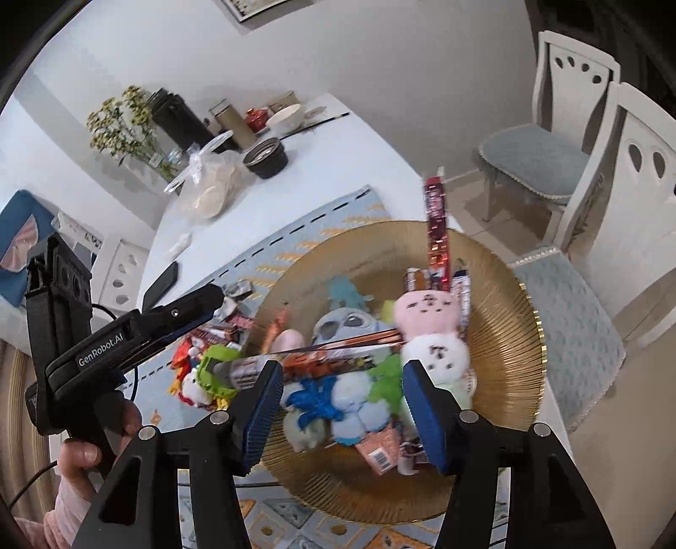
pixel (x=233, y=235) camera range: 48.7 cm
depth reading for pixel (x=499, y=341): 18.8 cm
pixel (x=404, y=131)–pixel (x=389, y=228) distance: 95.7 cm
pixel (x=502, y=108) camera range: 82.4 cm
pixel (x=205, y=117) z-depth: 66.8 cm
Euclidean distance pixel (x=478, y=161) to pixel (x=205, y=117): 101.3 cm
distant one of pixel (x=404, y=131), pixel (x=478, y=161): pixel (x=404, y=131)
